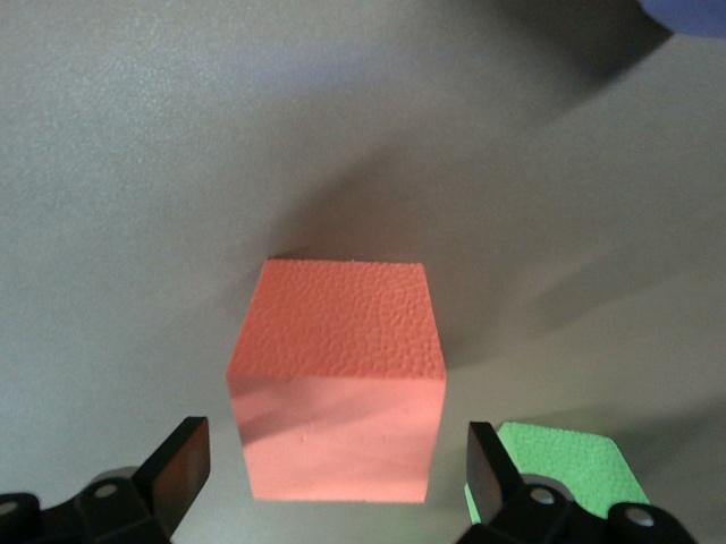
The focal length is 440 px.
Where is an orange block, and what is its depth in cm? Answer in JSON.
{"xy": [336, 373], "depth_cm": 11.9}
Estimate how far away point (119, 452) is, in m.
0.231
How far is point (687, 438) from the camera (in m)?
0.226
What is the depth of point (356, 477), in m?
0.143
